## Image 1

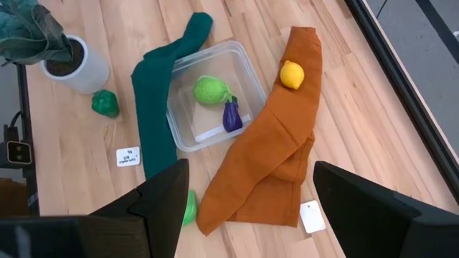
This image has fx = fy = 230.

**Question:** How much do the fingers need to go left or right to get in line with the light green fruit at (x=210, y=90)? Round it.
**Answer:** About 4cm to the left, I think.

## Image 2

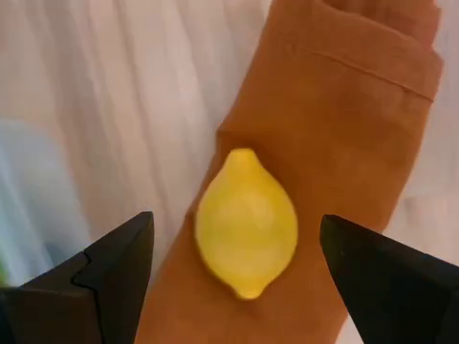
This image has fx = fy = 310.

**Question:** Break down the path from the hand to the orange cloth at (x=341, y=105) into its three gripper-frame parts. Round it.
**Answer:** 4cm to the right, 4cm up and 2cm forward to get there.

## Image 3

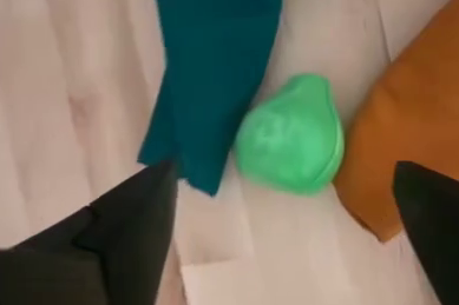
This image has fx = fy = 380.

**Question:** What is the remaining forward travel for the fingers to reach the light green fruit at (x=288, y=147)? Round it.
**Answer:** I'd say 6cm.

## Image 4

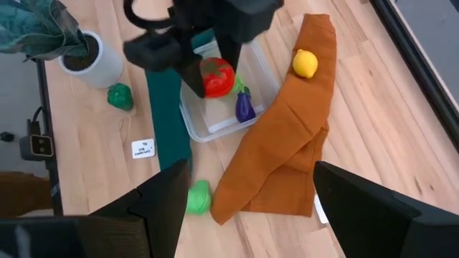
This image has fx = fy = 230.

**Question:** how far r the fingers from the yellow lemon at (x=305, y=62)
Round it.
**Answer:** Close to 37cm.

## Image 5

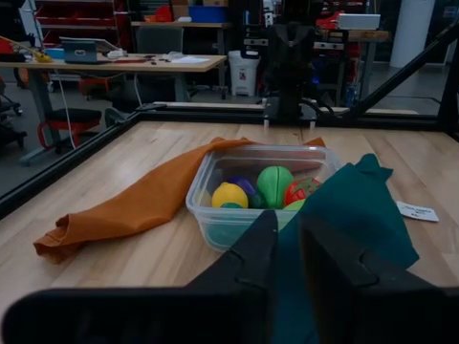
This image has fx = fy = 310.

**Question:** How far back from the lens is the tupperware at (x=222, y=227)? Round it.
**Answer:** Close to 30cm.

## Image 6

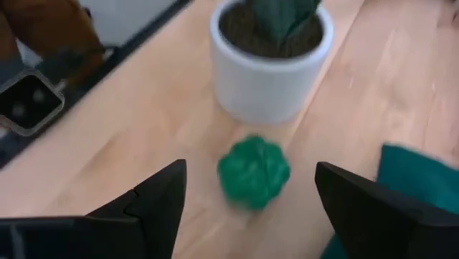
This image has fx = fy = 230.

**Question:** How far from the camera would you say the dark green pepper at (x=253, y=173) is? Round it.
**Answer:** Somewhere near 14cm.

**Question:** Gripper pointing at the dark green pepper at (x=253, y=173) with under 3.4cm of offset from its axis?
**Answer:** yes

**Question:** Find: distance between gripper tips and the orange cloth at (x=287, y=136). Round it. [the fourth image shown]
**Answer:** Distance is 29cm.

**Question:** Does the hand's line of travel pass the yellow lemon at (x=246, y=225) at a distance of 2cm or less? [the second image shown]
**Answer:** yes

